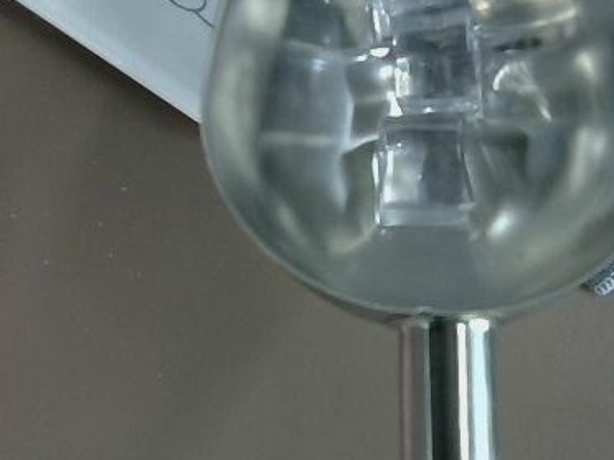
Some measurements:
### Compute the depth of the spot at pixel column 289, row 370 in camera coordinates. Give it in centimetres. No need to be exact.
34

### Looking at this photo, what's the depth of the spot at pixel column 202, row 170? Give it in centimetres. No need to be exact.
34

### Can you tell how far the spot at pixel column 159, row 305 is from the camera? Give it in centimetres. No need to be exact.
34

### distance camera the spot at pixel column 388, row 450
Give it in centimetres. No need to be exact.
33

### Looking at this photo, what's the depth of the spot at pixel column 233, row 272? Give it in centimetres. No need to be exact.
34

